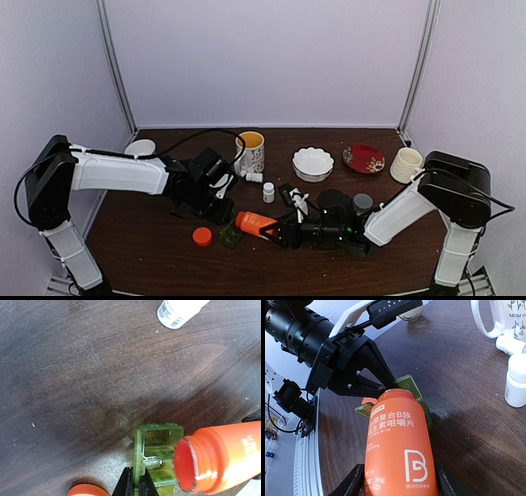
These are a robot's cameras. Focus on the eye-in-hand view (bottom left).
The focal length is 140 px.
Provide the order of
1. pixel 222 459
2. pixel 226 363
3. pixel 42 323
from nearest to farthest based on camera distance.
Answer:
1. pixel 222 459
2. pixel 42 323
3. pixel 226 363

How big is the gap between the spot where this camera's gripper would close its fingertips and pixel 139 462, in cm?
1.9

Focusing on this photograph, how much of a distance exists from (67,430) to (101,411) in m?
0.039

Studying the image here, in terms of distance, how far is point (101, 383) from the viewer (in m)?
0.124

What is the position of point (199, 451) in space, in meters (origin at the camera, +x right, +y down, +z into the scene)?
(0.038, 0.029, 0.071)

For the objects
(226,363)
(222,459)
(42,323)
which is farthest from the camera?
(226,363)

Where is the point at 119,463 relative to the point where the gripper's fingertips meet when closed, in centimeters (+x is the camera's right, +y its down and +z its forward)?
(-1.6, 1.0, 3.8)

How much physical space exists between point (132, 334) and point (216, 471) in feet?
0.441

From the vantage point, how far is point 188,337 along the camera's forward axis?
13.8cm

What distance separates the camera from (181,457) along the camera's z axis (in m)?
0.084

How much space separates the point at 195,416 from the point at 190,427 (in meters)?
0.013

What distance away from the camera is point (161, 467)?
4.16 inches

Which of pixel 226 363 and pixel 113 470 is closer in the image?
pixel 113 470

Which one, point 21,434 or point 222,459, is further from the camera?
point 21,434

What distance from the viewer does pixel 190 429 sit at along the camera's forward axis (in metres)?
0.144

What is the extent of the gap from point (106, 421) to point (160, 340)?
98 mm

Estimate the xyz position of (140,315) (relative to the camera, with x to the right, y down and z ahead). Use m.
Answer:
(0.007, -0.092, 0.127)

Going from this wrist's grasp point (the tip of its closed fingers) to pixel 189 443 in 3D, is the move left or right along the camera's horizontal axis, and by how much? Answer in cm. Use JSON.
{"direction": "right", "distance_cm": 3.4}

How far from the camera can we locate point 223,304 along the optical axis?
0.149 metres

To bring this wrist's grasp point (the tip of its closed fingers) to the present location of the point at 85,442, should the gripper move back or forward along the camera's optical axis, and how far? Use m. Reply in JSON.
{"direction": "forward", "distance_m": 0.031}

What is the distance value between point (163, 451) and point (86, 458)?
0.253ft

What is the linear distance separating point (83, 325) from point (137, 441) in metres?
0.119

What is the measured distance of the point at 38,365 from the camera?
111 mm

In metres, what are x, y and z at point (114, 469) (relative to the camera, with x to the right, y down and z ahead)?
(-0.020, 0.070, 0.130)

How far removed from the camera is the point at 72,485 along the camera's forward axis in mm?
122

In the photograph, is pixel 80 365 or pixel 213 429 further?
pixel 80 365

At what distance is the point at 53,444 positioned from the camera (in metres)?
0.118
